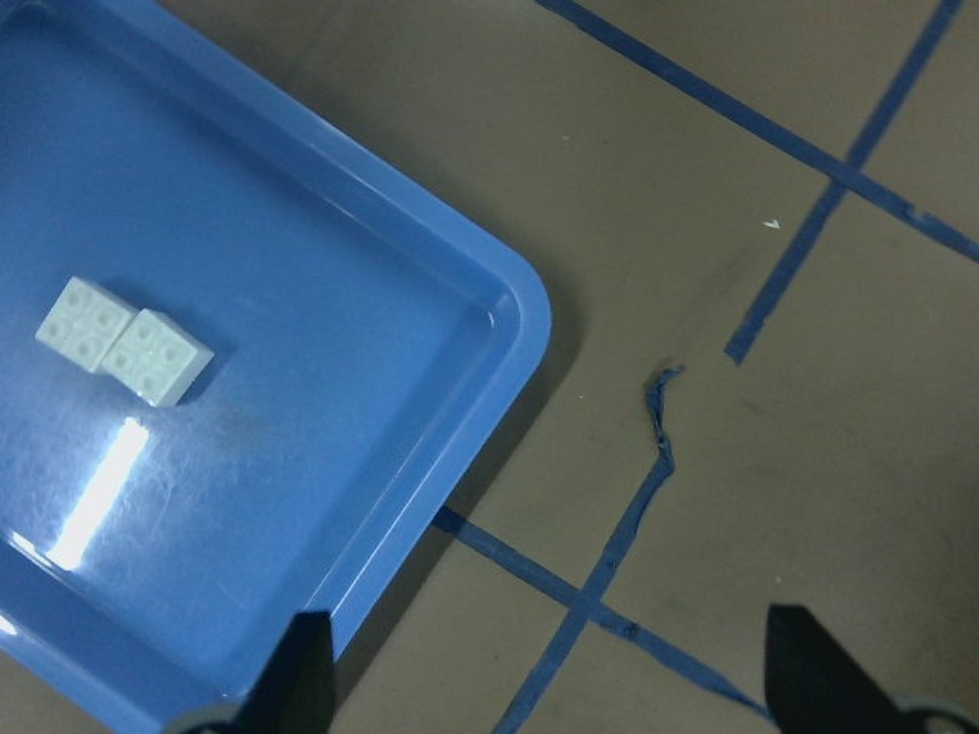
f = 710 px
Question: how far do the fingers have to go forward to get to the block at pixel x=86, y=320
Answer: Moving straight along its axis, the tool tip reaches the level of the block at pixel x=86, y=320 after 16.6 cm.

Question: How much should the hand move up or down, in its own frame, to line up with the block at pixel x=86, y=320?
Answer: The up/down offset of the block at pixel x=86, y=320 from the tool axis, in the gripper's frame, is 6.1 cm up.

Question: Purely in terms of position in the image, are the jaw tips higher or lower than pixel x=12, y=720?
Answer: In the image, the jaw tips appear higher than pixel x=12, y=720.

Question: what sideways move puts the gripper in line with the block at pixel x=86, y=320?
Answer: The side offset from the fingertips to the block at pixel x=86, y=320 works out to 19.5 cm left.

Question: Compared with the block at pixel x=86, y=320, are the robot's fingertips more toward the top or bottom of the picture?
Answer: The robot's fingertips are nearer the bottom of the picture than the block at pixel x=86, y=320.

